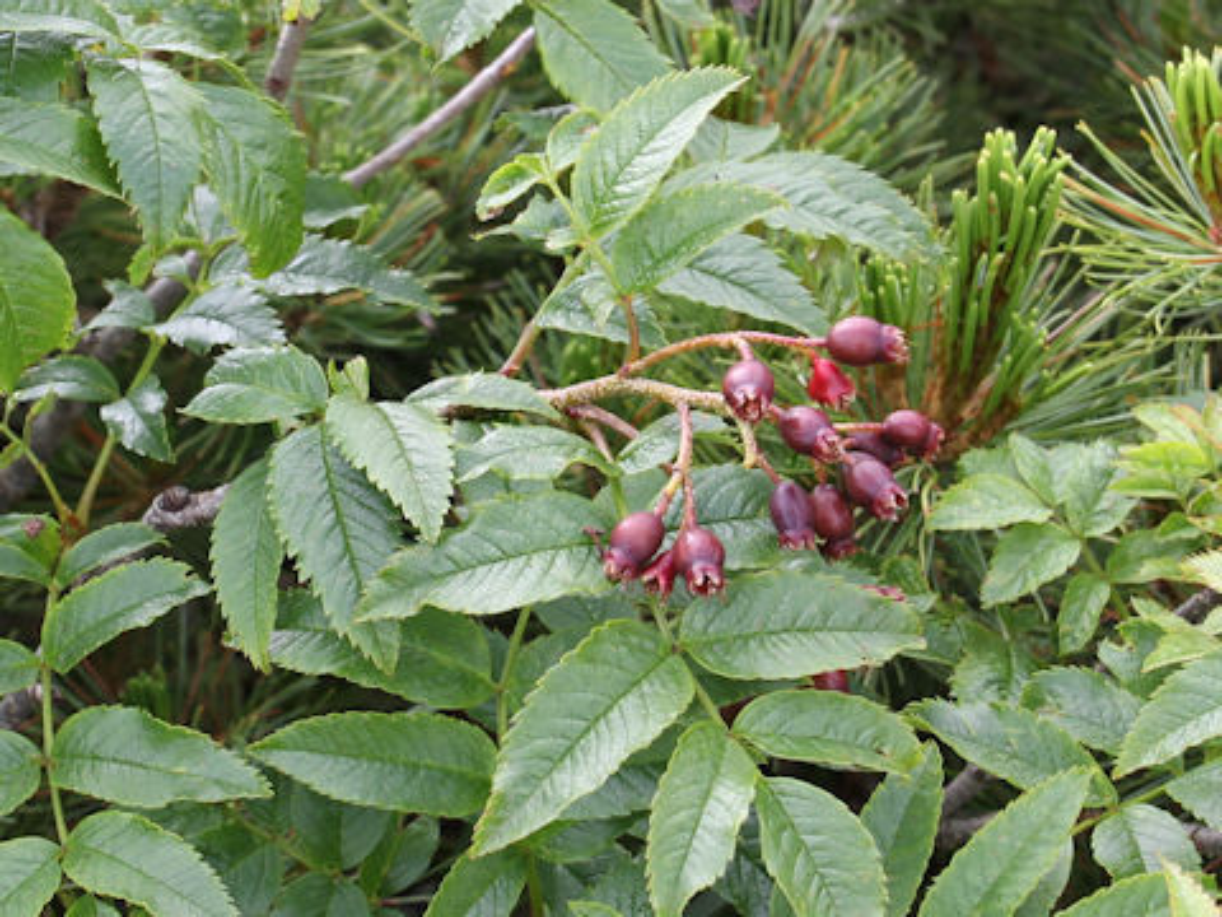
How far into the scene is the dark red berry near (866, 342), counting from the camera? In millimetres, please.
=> Estimated at 309 millimetres.
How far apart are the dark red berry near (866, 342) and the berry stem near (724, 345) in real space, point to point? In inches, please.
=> I get 0.9 inches.
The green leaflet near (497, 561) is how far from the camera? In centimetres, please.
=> Its depth is about 29.5 centimetres.
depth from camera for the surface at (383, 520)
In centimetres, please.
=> Roughly 30.4 centimetres.
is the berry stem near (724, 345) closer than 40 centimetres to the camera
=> yes
